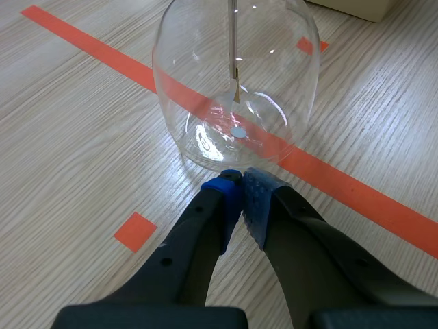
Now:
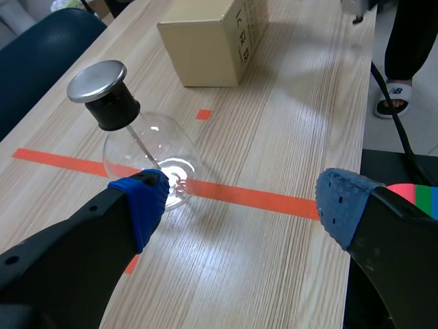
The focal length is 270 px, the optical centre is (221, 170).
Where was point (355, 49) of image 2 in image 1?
out of view
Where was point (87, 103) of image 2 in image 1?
out of view
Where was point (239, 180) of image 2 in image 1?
[359, 167]
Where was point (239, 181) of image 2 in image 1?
[357, 168]
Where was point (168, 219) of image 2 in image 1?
hidden
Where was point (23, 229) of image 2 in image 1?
[0, 115]
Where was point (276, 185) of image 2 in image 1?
[426, 200]
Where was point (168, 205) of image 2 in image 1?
[227, 162]
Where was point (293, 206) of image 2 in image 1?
out of view
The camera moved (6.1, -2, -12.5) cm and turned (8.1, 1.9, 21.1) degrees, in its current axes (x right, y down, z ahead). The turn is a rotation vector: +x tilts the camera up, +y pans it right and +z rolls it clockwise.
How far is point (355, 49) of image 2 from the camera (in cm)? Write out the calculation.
In image 1: out of view, so can't triangulate
Depth by eye ≈ 37.1 cm
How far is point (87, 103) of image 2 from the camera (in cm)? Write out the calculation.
In image 1: out of view, so can't triangulate
Depth by eye ≈ 20.8 cm
